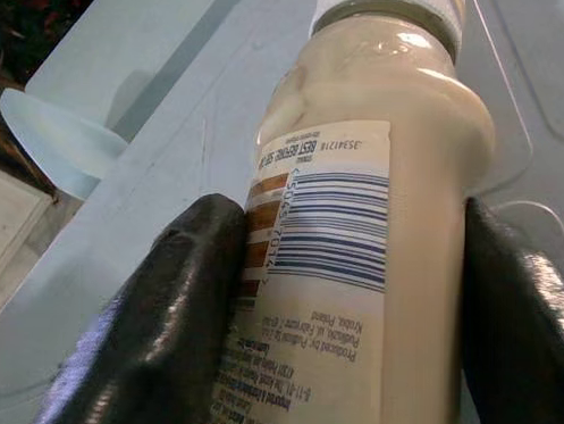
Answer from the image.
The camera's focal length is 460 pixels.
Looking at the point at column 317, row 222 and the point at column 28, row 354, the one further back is the point at column 28, row 354.
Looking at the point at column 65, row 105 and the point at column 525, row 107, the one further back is the point at column 65, row 105.
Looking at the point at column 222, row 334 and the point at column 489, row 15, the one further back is the point at column 489, row 15.
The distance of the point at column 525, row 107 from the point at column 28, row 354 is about 19.0 centimeters.
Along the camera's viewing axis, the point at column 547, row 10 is 12.2 centimeters out.
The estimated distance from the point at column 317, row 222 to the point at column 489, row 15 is 9.9 centimeters.
